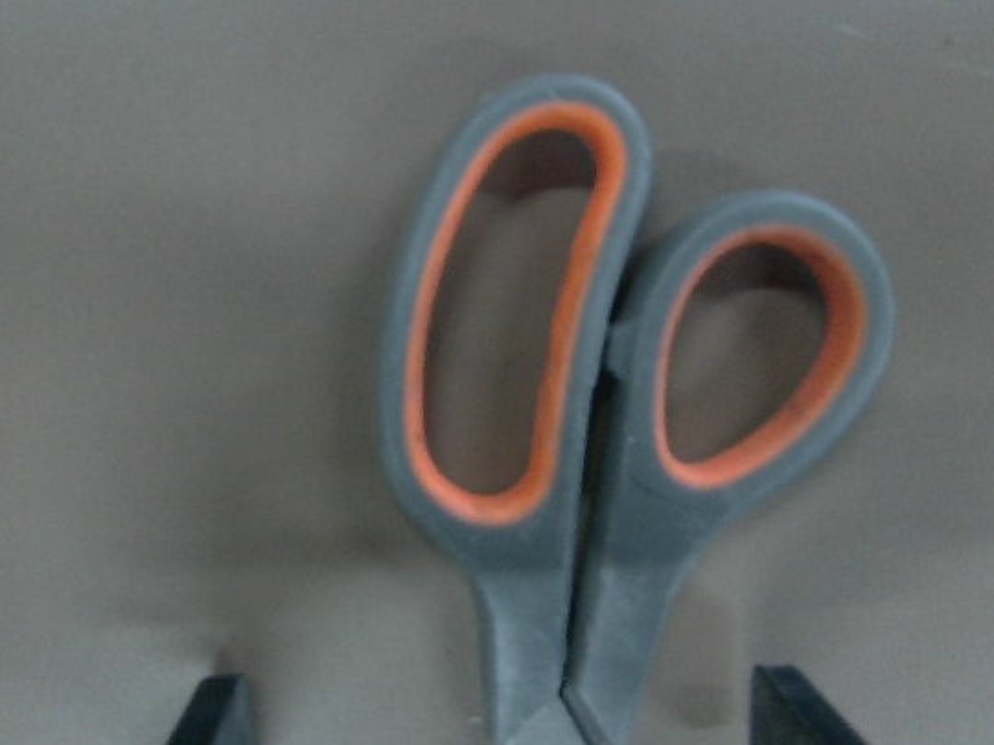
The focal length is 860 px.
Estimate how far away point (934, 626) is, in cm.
15.0
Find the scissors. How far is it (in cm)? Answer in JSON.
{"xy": [577, 578], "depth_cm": 13.9}
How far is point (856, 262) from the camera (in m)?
0.14
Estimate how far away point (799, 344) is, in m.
0.14
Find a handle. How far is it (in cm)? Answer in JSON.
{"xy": [510, 536], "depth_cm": 13.2}
